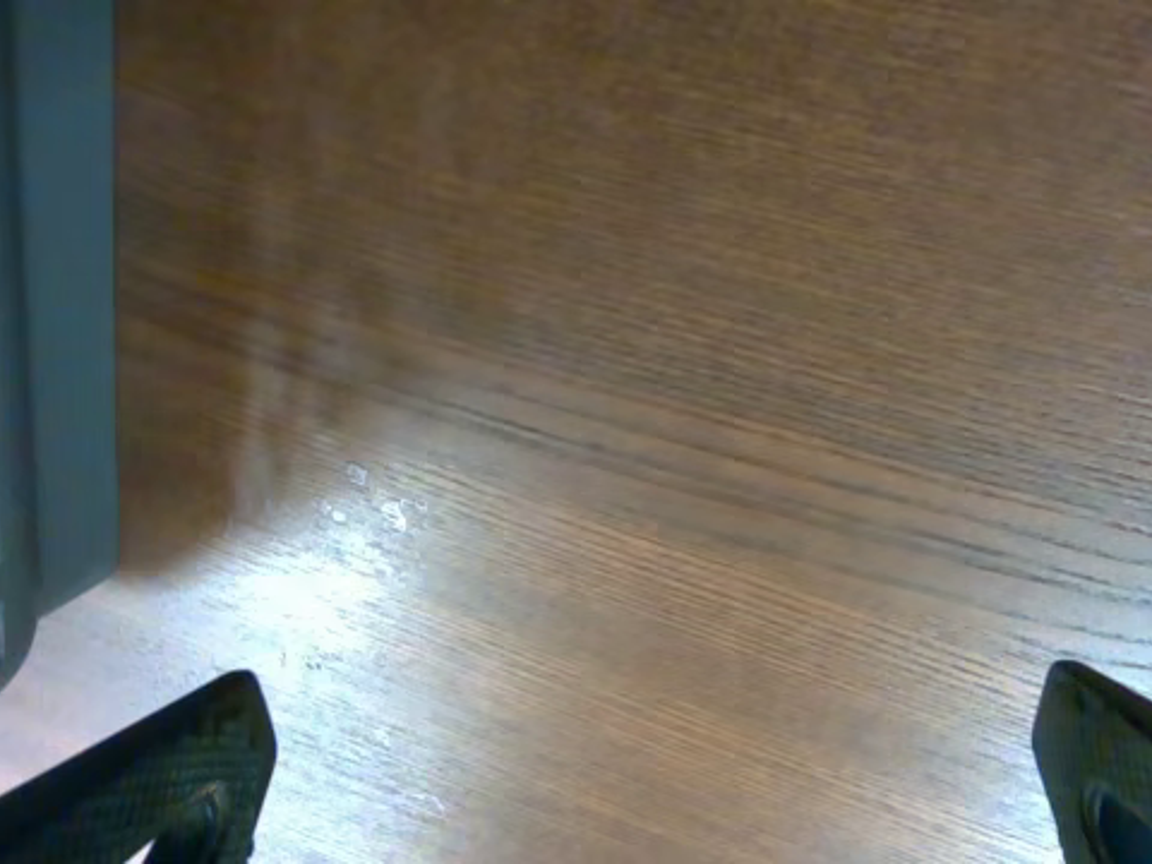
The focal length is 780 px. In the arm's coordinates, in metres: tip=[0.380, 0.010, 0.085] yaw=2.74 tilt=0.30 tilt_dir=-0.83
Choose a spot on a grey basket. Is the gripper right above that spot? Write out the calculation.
Grey basket: pixel (3, 476)
Spot straight below the gripper: (764, 455)
Gap right in the image ≈ -0.176 m
Gap up in the image ≈ -0.008 m
Image right, in the arm's axes = (cos(yaw), sin(yaw)) = (cos(2.74), sin(2.74)) = (-0.920, 0.391)
Image up, in the arm's axes = (-sin(yaw), cos(yaw)) = (-0.391, -0.920)
Move = gap right × image right + gap up × image up = -0.176 × (-0.920, 0.391) + (-0.008) × (-0.391, -0.920) = (0.165, -0.061) m
Goal = tip + move = (0.380, 0.010) + (0.165, -0.061) = (0.545, -0.051) m
Distance to move = √(0.165² + (-0.061)²) = 0.176 m
Lined up (within 0.02 m)? 0.176 ≥ 0.02, so no
